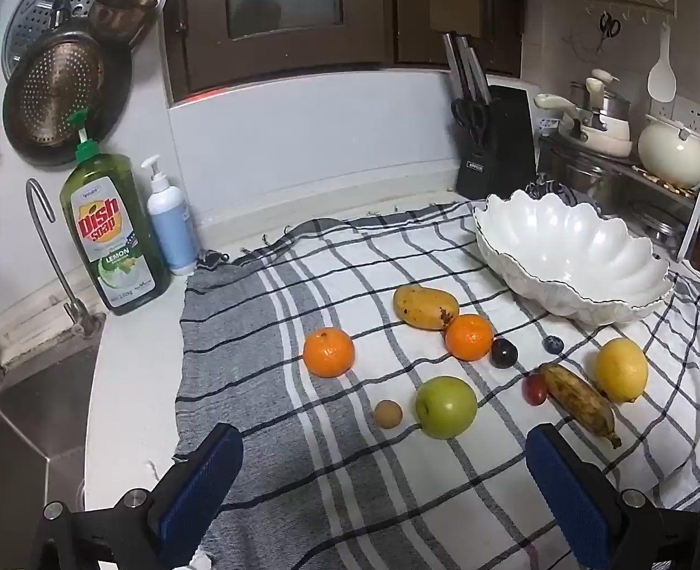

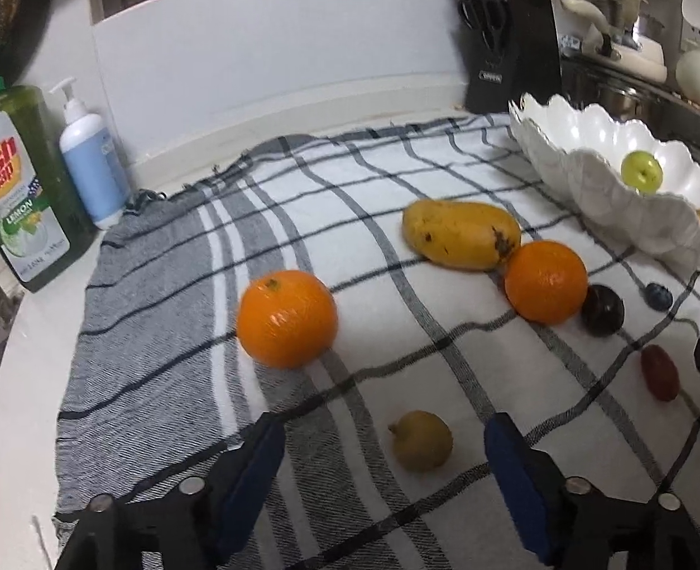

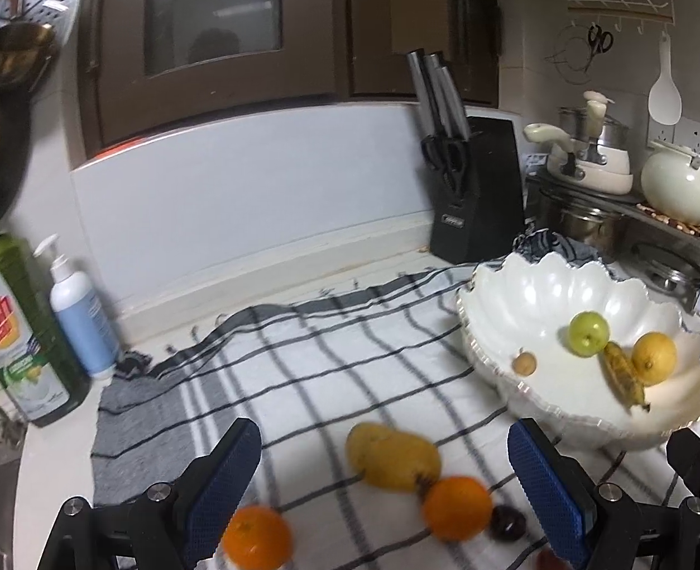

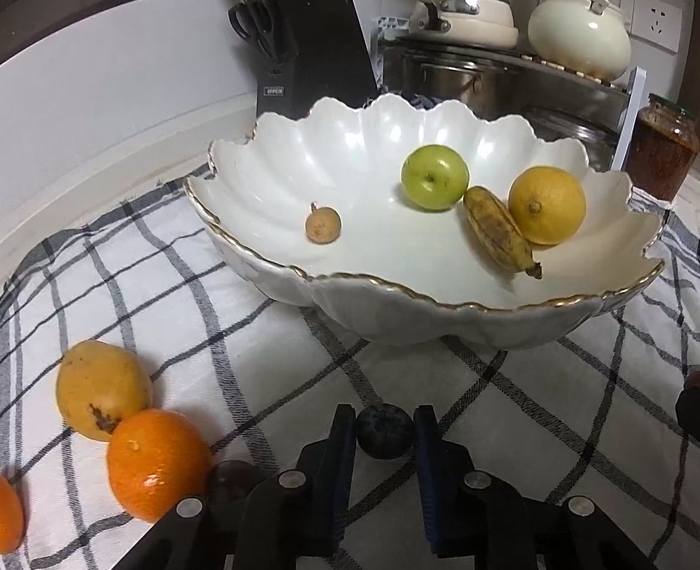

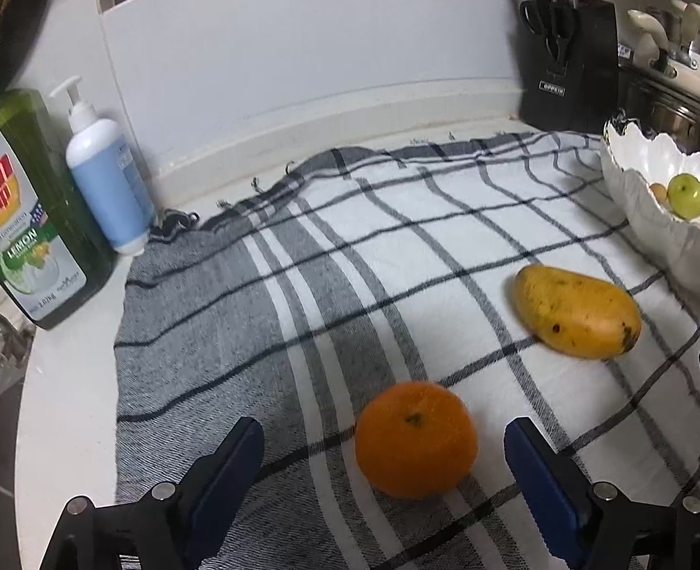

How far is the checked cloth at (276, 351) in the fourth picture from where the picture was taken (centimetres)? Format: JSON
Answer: {"answer_cm": 16.6}
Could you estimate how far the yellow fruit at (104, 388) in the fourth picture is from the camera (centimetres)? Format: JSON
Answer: {"answer_cm": 11.3}
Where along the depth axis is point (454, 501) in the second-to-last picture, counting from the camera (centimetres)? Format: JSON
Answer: {"answer_cm": 6.7}
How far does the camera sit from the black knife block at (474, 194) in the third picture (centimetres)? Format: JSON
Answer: {"answer_cm": 46.3}
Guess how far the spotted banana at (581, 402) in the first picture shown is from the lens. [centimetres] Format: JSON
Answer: {"answer_cm": 22.7}
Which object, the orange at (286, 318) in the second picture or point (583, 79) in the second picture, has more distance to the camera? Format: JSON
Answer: {"answer": "point (583, 79) in the second picture"}
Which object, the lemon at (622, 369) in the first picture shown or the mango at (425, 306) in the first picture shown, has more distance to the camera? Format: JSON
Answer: {"answer": "mango"}
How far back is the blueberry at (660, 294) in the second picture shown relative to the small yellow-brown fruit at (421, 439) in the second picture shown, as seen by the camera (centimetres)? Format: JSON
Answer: {"answer_cm": 4.1}
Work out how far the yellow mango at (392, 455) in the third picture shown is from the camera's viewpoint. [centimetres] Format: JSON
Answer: {"answer_cm": 20.6}
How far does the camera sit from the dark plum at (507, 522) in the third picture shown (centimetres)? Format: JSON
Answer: {"answer_cm": 16.1}
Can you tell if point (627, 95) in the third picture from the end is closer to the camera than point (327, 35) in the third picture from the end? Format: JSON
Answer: {"answer": false}
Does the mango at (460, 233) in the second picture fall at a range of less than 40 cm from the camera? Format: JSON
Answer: {"answer": true}
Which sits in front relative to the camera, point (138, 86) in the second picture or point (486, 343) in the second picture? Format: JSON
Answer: {"answer": "point (486, 343) in the second picture"}
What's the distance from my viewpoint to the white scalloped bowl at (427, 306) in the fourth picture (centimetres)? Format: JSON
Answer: {"answer_cm": 9.5}
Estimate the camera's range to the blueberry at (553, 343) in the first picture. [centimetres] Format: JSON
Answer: {"answer_cm": 29.8}
